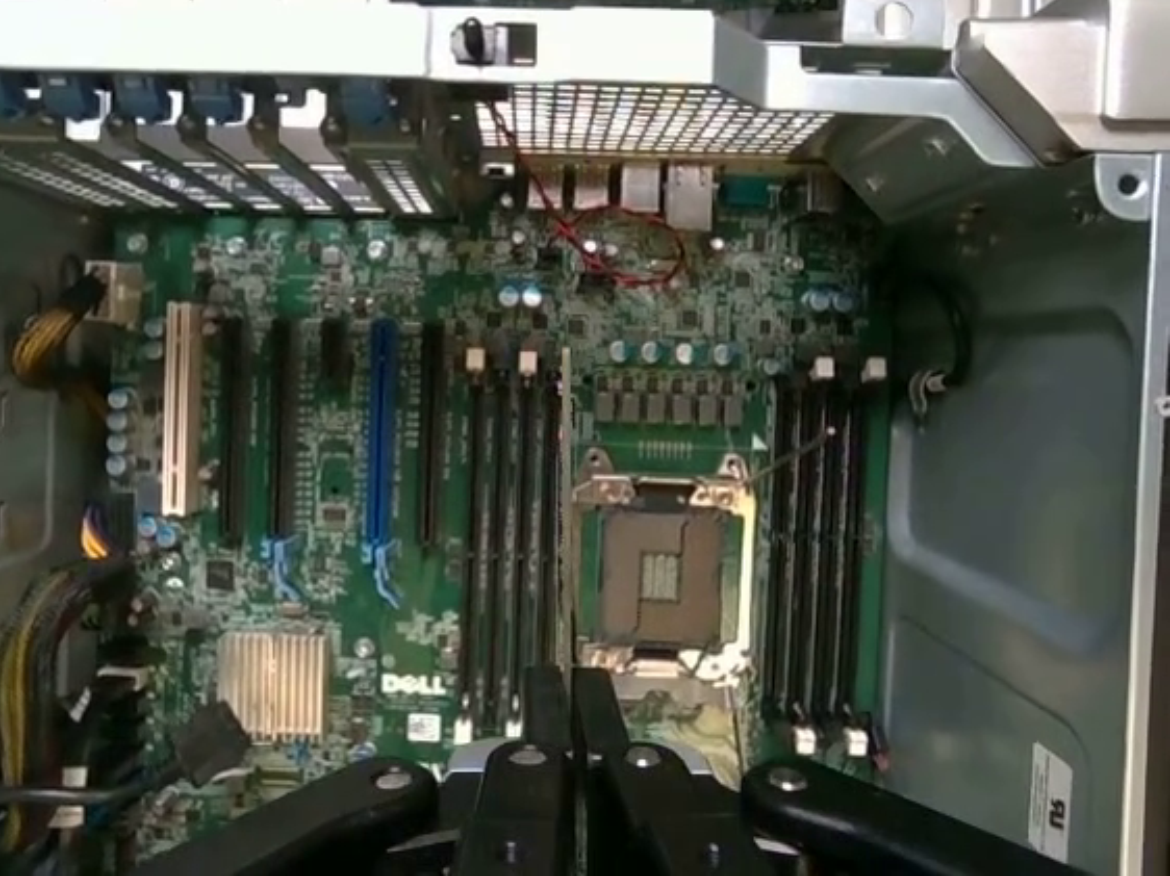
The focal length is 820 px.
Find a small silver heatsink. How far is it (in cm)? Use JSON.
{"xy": [269, 683], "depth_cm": 33.7}
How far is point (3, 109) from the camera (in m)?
0.220
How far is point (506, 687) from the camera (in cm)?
33.8
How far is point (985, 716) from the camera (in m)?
0.260
